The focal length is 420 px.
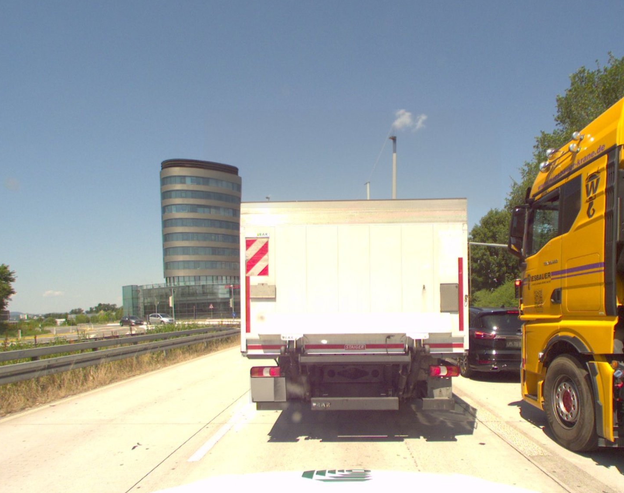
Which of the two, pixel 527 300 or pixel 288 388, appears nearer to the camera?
pixel 288 388

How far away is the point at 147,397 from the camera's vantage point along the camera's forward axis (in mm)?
7656

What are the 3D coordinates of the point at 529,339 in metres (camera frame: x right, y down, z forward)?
(2.87, 1.21, 5.34)

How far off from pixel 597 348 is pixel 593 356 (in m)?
0.20

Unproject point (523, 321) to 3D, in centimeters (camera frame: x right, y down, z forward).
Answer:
(294, 104, 566)

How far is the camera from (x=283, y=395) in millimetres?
4846

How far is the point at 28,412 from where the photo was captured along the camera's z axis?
663cm

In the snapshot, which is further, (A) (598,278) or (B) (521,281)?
(B) (521,281)

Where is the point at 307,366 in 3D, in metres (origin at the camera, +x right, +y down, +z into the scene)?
(-0.08, 1.99, 6.81)

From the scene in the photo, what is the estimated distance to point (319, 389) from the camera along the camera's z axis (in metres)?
5.04

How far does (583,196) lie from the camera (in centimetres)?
444

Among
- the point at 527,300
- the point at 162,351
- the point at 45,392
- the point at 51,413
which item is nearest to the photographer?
the point at 527,300

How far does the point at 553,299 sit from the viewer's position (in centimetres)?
479

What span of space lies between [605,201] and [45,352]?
31.6 feet

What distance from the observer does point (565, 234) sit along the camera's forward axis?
15.3 ft

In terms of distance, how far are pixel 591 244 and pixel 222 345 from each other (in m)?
16.4

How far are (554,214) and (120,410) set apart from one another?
7053mm

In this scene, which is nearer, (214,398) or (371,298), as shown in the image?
(371,298)

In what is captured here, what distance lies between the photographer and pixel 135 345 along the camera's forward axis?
12.3 m

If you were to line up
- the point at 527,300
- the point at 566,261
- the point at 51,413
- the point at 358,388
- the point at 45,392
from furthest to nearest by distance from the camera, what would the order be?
the point at 45,392
the point at 51,413
the point at 527,300
the point at 358,388
the point at 566,261

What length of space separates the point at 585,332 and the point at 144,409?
6319mm

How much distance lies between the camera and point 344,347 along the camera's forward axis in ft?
15.8

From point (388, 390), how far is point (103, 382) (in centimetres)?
717
